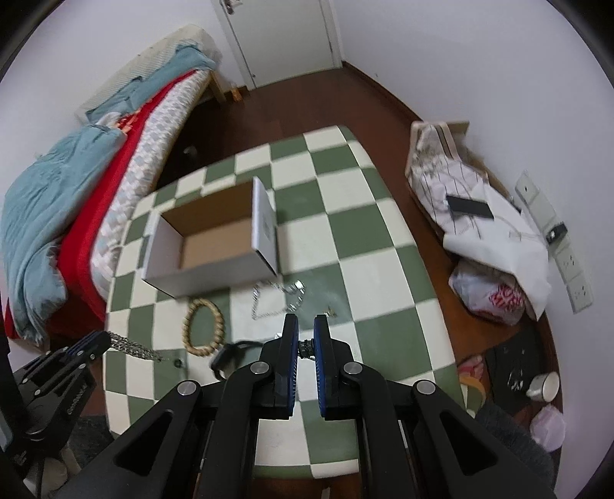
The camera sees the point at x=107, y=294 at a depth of 42.1 cm.
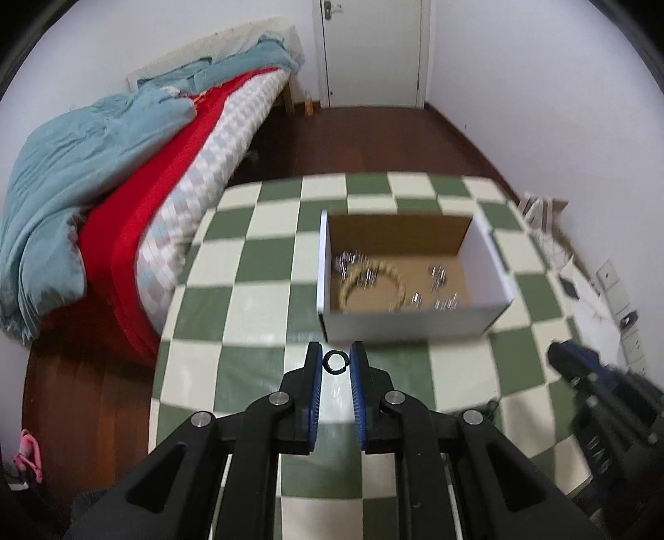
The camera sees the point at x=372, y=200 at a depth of 38.4 cm.
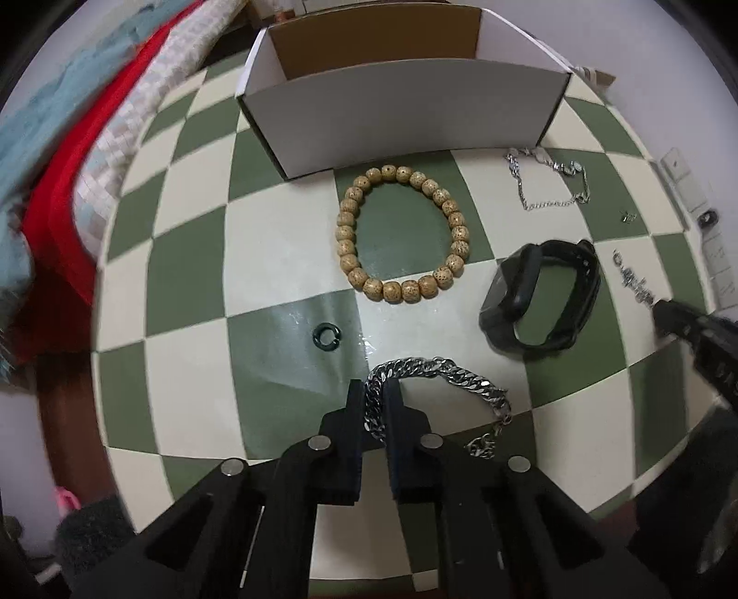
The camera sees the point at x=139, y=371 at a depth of 13.7 cm.
